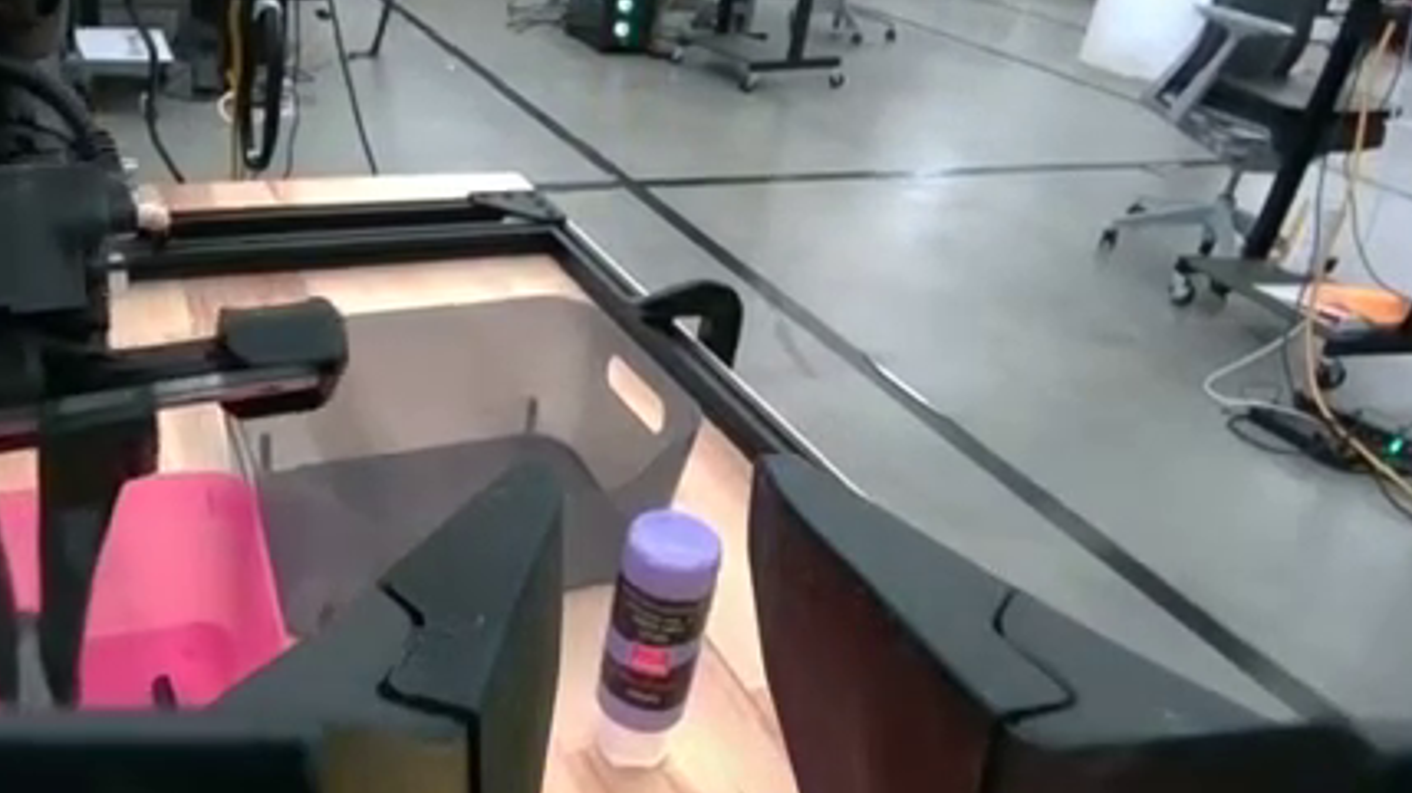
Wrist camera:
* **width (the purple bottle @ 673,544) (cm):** 3
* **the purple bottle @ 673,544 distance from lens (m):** 0.36
